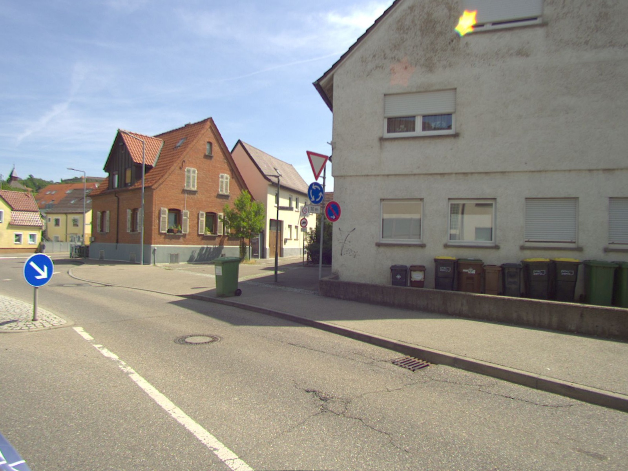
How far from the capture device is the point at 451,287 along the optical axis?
10374 millimetres

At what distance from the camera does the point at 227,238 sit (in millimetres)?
26913

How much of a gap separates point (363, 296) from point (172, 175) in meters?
19.0

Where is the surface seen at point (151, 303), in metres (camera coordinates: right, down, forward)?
(-4.51, 1.83, 10.66)

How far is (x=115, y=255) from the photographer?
26370 millimetres

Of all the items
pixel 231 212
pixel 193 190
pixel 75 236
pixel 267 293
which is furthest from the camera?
pixel 75 236

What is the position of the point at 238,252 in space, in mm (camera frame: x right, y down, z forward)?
(-5567, 1204, 28662)

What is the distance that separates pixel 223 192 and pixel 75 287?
14411mm

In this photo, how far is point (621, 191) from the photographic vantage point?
10077 mm

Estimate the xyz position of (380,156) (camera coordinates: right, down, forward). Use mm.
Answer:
(1918, -2257, 11516)

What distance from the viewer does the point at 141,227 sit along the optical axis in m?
23.1

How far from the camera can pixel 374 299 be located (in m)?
9.20

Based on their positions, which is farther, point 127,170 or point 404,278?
point 127,170

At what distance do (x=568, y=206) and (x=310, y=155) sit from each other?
6803mm

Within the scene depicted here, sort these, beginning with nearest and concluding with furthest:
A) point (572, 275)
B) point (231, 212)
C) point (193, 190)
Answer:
point (572, 275) < point (193, 190) < point (231, 212)

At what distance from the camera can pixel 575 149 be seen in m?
10.3

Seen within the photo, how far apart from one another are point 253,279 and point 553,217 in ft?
35.8

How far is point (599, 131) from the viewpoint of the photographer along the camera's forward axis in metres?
10.2

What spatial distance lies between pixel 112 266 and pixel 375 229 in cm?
1954

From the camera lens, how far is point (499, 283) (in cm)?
1024

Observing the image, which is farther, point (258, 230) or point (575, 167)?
point (258, 230)

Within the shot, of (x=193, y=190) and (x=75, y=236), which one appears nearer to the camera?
(x=193, y=190)

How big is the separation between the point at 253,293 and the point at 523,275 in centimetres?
739
